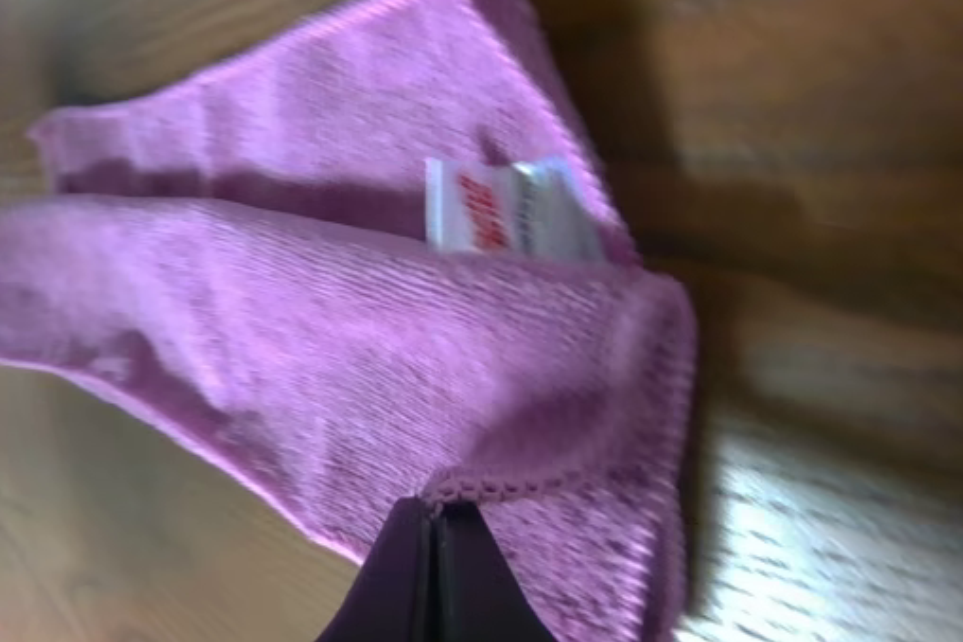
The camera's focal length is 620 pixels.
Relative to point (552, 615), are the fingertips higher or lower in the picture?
higher
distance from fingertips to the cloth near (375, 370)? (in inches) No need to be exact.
2 inches
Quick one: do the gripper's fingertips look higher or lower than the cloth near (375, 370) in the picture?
lower
